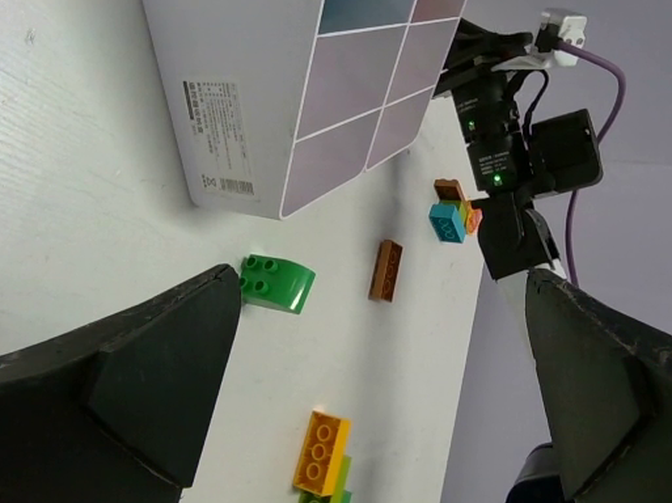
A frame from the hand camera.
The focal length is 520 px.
If the robot finishes with the green lego at (273, 282) and moves on to the brown lego at (384, 280), is its sideways motion in the image to the right or left?
right
If the arm slides the green lego at (273, 282) to the left in the image, does that move it toward or away from the brown lego at (384, 280)?
away from
If they were exactly equal in size, which would fill more of the frame: the brown lego at (384, 280) or the green lego at (273, 282)?
the green lego
Suppose someone insists the brown lego at (384, 280) is not farther from the camera than the green lego at (273, 282). Are they wrong or right?
wrong
